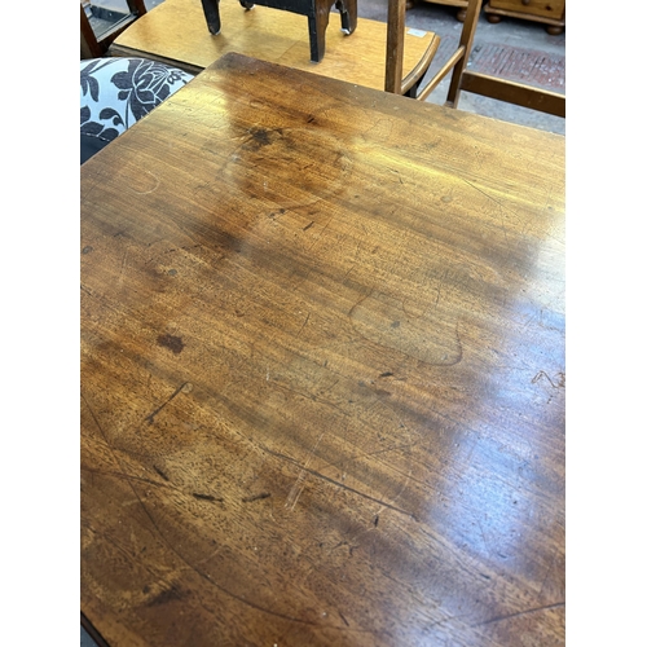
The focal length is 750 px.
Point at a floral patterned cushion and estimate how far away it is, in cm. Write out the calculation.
Position in the image: (120, 96)
Edges: (80, 126), (167, 65)
Size in pixels = √((167 - 80)² + (126 - 65)²) = 106 px
Physical size ≈ 25.0 cm
Distance = focal length · physical size / size in pixels = 750 · 25.0 / 106 = 176.9 cm
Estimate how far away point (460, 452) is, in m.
1.013
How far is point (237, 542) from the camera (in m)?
0.979
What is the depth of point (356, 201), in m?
1.227
